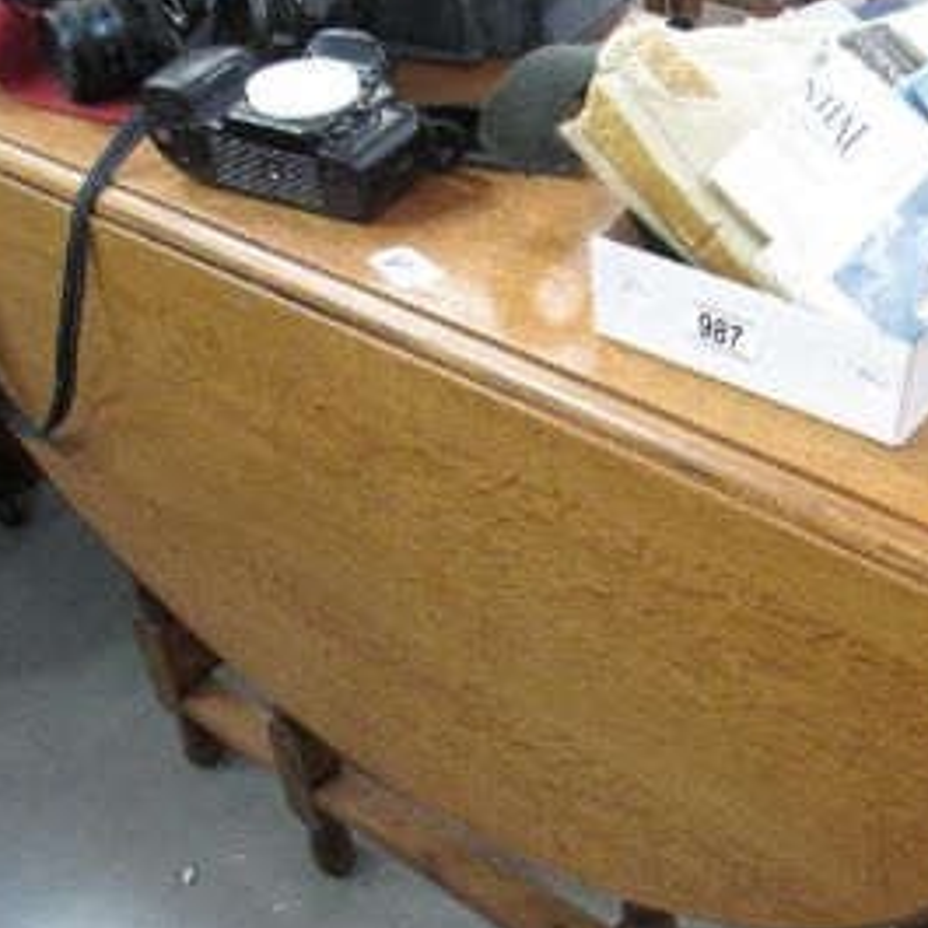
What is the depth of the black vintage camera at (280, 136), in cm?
86.7
